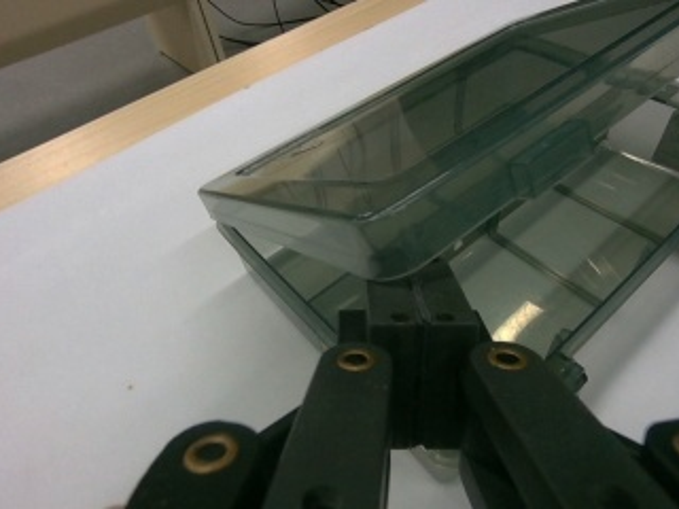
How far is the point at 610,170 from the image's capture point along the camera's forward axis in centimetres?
22.8

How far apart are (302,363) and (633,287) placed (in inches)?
4.82

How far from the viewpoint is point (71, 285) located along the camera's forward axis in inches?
8.93

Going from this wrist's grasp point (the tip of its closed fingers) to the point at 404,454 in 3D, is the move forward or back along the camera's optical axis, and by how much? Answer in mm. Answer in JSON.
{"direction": "forward", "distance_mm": 41}

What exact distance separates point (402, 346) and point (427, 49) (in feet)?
1.048

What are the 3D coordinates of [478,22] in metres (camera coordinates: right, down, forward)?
(0.112, -0.187, 0.363)

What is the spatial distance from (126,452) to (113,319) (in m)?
0.064

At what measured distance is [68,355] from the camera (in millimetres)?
200

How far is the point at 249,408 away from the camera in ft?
0.568

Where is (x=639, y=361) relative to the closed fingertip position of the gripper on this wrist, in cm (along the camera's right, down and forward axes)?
(9.5, 3.2, 5.0)

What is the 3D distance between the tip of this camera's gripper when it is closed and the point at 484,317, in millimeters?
84

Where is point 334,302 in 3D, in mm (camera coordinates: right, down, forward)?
(-2, 20, 198)

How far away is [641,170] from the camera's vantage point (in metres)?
0.225

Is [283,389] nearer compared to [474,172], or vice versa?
[474,172]

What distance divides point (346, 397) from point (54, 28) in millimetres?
1627

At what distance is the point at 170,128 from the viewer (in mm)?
309

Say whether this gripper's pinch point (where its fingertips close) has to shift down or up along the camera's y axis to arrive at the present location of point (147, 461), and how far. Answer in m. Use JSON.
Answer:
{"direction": "down", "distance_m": 0.065}

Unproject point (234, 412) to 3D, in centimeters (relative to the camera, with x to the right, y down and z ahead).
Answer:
(-3.9, 5.9, 17.3)

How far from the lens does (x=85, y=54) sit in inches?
82.50

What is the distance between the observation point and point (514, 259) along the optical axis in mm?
199

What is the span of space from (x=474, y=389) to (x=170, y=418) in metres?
0.142

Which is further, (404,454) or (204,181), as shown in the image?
(204,181)

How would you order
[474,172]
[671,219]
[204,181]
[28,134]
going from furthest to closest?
[28,134] > [204,181] > [671,219] > [474,172]

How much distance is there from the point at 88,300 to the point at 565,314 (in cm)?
21.0

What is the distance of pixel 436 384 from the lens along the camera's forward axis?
7.7cm

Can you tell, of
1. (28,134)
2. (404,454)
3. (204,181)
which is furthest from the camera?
(28,134)

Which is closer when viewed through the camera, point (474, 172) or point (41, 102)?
point (474, 172)
